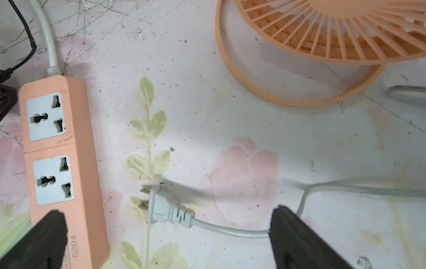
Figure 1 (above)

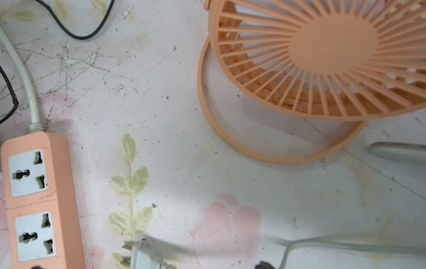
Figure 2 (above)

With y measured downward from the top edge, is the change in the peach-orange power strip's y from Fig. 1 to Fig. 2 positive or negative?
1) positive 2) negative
1) positive
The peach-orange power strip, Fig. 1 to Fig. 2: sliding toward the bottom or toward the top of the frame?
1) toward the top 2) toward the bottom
2) toward the bottom
